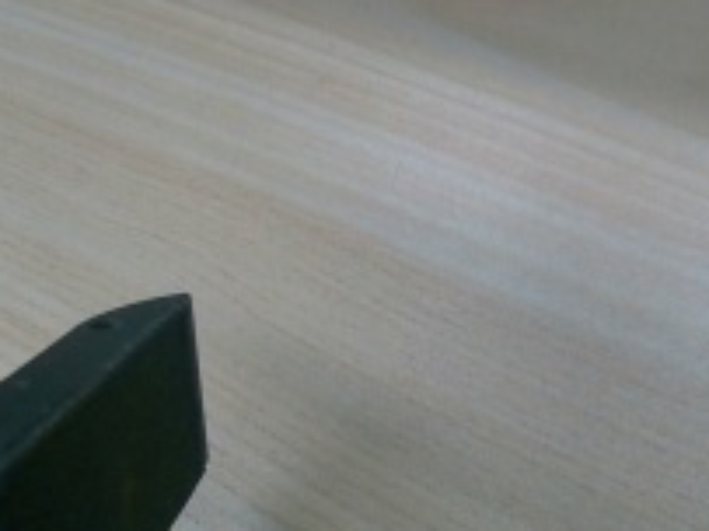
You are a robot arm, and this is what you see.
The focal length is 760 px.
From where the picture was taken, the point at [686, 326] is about 14.4 cm away.
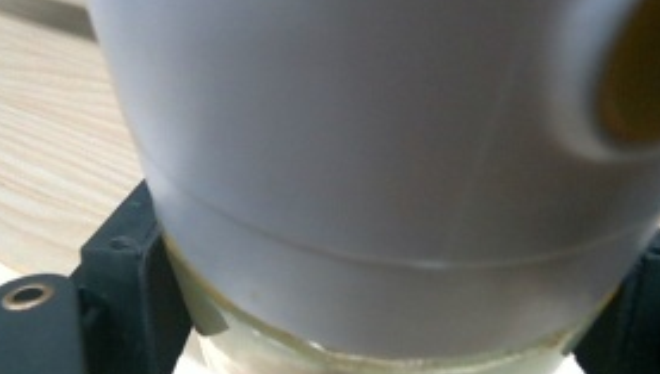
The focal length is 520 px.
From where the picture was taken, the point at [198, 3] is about 4.0 cm away.
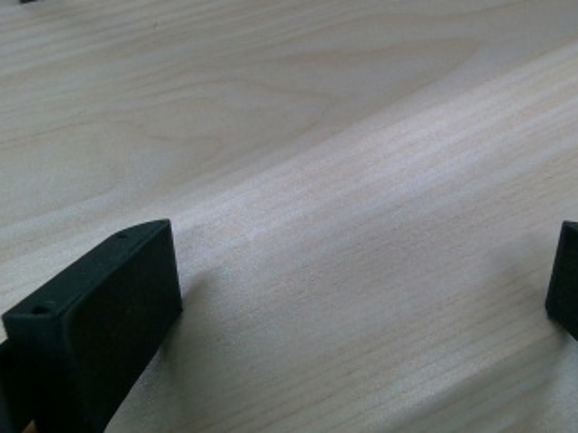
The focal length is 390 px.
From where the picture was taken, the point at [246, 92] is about 18.8 cm away.
